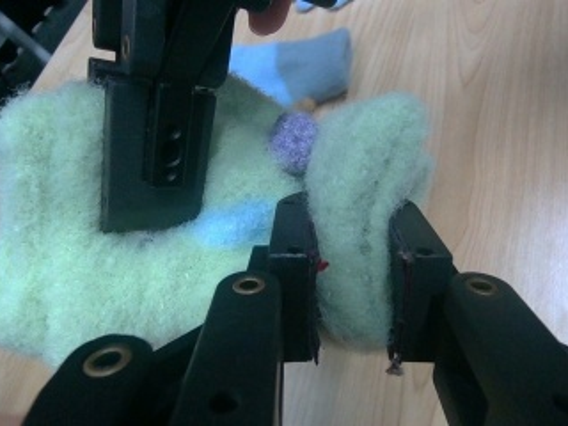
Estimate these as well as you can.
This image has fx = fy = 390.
Could you estimate how far the fuzzy green glove located at column 151, row 258 is from the camera, in inches?
Answer:
Approximately 3.6 inches.
Could you estimate how far the point at column 380, row 316 is from the camera, in inches?
Answer:
Approximately 3.1 inches.
Could you estimate how far the point at column 173, row 361 is from the camera, in inches?
Answer:
Approximately 2.3 inches.
Could you estimate how far the point at column 528, row 48 is from the camera, in inches?
Answer:
Approximately 9.4 inches.
Could you estimate how far the point at column 517, row 233 is from the camera, in inches?
Answer:
Approximately 7.7 inches.
Could you estimate how far the point at column 513, row 47 is from the camera, in inches?
Answer:
Approximately 9.5 inches.
Give the depth of the point at column 110, row 192 relative to the camera. (Unit: inches)
Answer:
It's roughly 3.4 inches from the lens.
